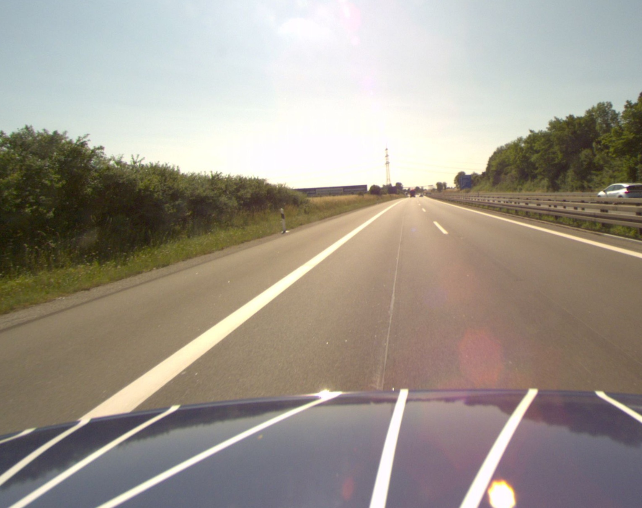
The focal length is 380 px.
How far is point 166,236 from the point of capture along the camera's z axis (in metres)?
14.7

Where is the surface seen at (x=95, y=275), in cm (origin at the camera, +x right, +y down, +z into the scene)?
(-454, 35, 947)

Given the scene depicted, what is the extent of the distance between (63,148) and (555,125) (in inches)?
2678

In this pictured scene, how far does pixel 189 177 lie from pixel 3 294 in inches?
460

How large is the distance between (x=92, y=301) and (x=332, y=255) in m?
5.21

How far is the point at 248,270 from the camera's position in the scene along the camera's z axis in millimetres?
9676

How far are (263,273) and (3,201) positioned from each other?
567 centimetres

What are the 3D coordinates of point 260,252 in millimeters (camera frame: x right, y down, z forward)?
(-1675, -97, 12510)

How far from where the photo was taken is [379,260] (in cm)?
963

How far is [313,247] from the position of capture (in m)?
12.8

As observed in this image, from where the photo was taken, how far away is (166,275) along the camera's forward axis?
10.1 metres

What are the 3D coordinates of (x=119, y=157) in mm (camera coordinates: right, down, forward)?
(-6370, -3275, 14024)

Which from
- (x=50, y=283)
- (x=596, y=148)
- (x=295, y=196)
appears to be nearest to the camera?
(x=50, y=283)

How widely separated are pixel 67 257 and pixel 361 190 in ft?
228

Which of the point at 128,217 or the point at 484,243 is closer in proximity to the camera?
the point at 484,243

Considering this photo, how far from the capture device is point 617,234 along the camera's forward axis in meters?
9.73

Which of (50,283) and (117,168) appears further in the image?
(117,168)

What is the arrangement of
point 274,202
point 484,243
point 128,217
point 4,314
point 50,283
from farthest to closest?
point 274,202 > point 128,217 > point 484,243 > point 50,283 > point 4,314

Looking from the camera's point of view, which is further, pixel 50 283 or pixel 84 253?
pixel 84 253

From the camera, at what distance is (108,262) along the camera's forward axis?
12.2m

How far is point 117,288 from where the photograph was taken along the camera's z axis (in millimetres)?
9434

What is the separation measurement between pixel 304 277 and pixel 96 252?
675 centimetres

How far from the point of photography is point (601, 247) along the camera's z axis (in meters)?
8.97
